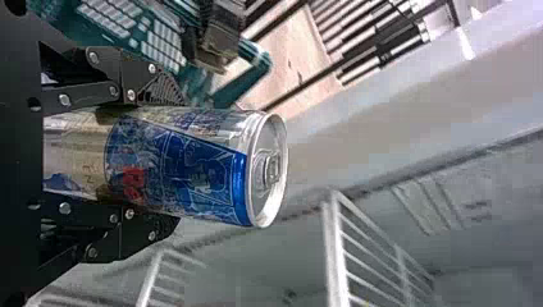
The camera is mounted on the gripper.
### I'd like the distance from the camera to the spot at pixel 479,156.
230 mm

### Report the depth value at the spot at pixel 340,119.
228 mm

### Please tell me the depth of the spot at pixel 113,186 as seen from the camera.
131 mm

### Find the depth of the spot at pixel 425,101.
199 mm

